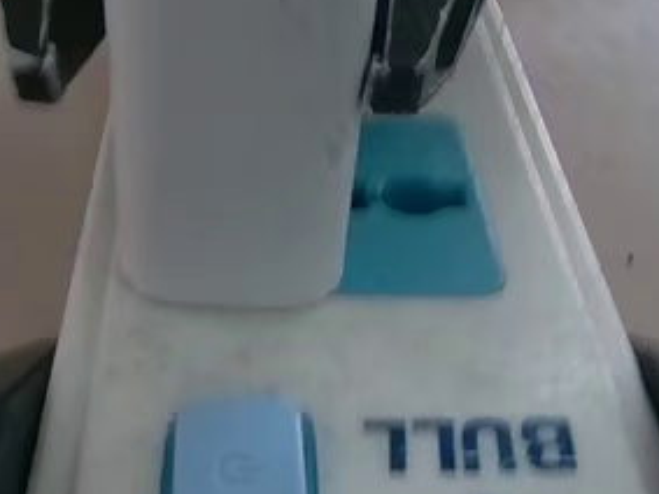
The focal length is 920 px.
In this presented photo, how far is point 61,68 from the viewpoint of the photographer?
8.2 cm

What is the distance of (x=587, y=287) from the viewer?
0.10 meters

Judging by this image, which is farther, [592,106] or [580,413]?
[592,106]

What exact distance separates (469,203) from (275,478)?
4.6 cm

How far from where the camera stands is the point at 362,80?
0.08m

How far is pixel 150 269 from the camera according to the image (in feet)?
0.30

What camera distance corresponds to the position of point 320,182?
0.09 metres

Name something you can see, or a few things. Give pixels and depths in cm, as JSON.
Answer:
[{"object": "blue socket", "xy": [424, 196], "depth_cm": 10.7}]

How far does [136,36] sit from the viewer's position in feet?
0.26

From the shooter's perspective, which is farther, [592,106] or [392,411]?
[592,106]

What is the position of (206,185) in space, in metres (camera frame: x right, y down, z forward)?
(-0.012, -0.006, 0.087)

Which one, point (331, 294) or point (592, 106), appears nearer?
point (331, 294)

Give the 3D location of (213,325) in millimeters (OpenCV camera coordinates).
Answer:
(-12, 8, 91)

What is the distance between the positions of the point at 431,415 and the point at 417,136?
4.2 cm

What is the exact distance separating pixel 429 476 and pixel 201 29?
0.04 meters

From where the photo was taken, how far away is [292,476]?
0.07 meters

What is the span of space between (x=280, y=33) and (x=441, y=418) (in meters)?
0.04

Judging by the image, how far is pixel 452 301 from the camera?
9.6 cm
